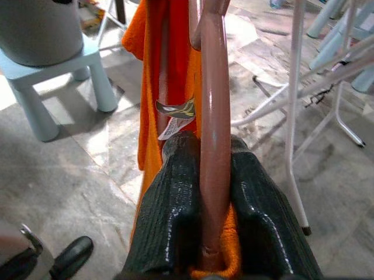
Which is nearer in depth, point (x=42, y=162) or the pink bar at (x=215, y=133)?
pink bar at (x=215, y=133)

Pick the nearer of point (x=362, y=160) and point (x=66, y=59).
point (x=66, y=59)

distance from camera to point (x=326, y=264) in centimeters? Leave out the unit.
77.5

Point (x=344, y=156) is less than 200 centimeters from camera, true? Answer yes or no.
yes

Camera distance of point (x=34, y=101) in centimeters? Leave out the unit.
81.5

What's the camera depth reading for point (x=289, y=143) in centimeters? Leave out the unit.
76.2

